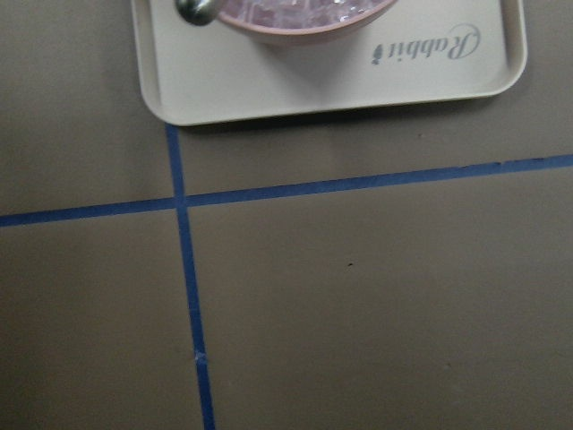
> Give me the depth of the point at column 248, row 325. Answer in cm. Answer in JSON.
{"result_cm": 35.5}
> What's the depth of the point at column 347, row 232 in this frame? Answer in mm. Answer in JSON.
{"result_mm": 348}
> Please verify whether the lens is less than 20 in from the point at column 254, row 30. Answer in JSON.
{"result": true}
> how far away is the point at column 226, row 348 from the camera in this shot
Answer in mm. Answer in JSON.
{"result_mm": 357}
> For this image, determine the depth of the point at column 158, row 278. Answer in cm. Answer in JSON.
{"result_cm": 35.9}
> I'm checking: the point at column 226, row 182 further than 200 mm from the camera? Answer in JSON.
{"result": true}
